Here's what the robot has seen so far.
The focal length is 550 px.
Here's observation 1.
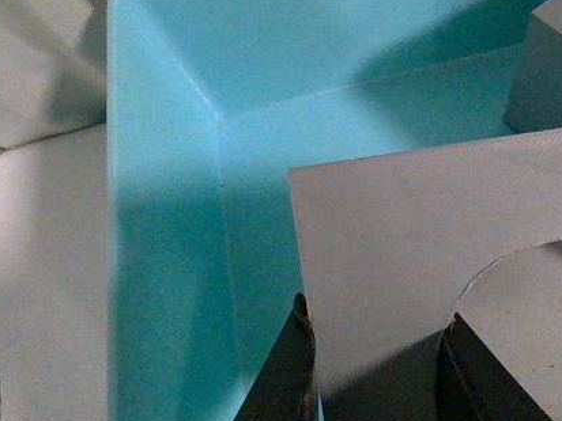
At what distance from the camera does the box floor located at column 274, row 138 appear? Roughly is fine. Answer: The box floor located at column 274, row 138 sits about 0.29 m away.
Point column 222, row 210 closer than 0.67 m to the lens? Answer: Yes
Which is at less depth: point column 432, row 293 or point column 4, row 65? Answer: Point column 432, row 293 sits closer.
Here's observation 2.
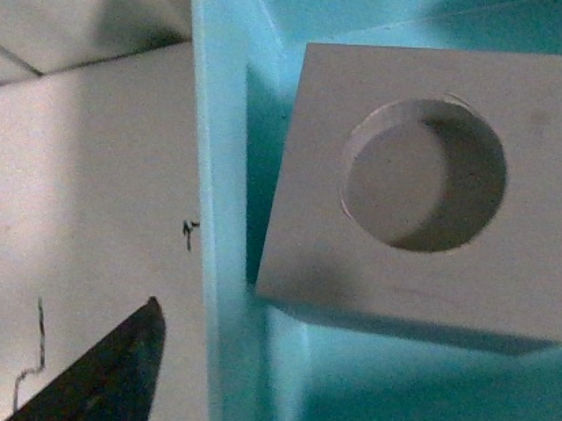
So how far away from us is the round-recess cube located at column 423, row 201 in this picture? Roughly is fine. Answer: That's 0.17 m.
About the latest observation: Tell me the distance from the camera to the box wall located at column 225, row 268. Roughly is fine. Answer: 0.16 m.
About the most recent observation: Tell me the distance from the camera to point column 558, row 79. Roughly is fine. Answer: That's 0.16 m.
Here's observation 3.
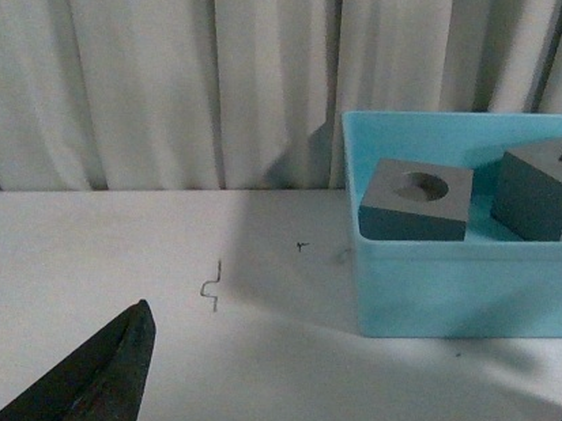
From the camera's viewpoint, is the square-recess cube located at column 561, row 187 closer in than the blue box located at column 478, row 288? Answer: No
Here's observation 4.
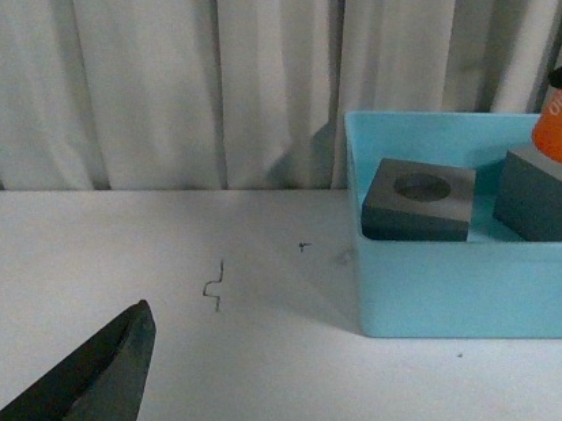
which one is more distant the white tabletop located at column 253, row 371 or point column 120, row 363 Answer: The farther one is the white tabletop located at column 253, row 371.
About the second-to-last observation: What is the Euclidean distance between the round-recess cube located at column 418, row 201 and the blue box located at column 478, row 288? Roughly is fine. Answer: I'd say 0.09 m.
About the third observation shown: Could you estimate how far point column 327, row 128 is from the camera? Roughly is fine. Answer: It's 0.59 m away.
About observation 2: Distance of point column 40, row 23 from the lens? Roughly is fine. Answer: Close to 0.27 m.
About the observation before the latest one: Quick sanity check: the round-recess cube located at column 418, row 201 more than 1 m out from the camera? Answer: No
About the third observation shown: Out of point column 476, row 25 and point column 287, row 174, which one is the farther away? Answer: Point column 287, row 174, by depth.
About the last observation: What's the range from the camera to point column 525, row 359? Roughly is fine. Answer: 0.41 m, roughly.
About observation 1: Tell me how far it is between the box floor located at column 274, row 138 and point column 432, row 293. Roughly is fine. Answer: Around 0.21 m, point to point.
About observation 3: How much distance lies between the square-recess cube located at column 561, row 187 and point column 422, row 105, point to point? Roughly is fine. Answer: Roughly 0.17 m.
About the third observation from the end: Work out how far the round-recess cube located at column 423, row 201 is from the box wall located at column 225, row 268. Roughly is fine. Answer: I get 0.06 m.
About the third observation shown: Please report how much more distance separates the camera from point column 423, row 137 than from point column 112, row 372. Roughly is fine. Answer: About 0.49 m.
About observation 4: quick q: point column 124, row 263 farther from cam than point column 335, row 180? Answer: No
